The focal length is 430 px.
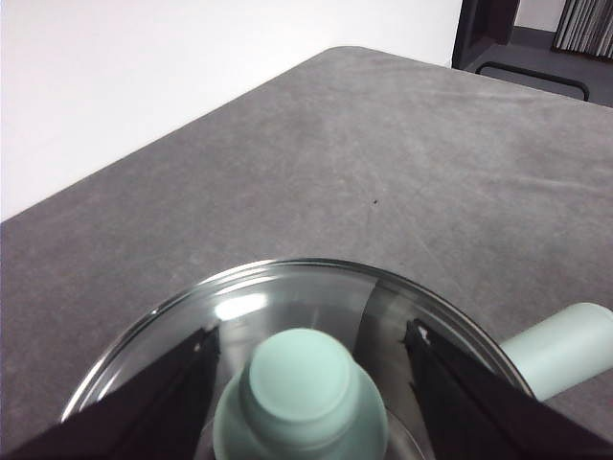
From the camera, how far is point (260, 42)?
63.0cm

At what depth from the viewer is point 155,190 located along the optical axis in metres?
0.469

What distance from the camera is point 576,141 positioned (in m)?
0.537

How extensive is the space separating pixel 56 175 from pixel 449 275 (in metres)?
0.412

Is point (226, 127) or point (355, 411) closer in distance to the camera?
point (355, 411)

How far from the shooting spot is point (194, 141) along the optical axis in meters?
0.543

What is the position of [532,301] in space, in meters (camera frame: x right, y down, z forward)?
(0.178, 0.058, 0.357)

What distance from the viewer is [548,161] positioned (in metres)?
0.506

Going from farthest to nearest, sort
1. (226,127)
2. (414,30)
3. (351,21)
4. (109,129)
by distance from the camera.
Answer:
(414,30)
(351,21)
(226,127)
(109,129)

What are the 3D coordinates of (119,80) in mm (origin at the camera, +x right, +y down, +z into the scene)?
(-213, -164, 479)

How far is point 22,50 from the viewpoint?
0.393 metres

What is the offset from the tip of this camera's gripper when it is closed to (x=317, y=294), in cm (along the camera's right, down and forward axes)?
(0.1, 0.0, 7.5)

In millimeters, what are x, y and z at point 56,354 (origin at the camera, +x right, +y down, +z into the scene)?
(-190, 91, 322)

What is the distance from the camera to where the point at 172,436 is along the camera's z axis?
3.61 inches

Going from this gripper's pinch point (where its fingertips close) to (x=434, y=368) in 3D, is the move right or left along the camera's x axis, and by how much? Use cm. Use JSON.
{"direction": "right", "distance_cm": 2.6}

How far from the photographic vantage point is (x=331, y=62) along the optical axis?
0.727m

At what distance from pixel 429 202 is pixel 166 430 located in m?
0.399

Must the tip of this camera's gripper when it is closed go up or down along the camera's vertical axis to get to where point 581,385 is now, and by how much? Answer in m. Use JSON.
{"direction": "down", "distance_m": 0.079}

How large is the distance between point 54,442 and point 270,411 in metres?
0.046

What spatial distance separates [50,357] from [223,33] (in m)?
0.438

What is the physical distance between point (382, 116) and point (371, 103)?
0.038m

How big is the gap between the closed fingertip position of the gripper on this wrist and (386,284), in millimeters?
76

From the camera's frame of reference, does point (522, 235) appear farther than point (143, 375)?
Yes

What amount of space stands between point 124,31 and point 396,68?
41.4 cm

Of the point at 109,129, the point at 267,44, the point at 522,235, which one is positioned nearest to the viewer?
the point at 522,235

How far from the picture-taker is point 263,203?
1.485 feet

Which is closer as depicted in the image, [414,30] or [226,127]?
[226,127]
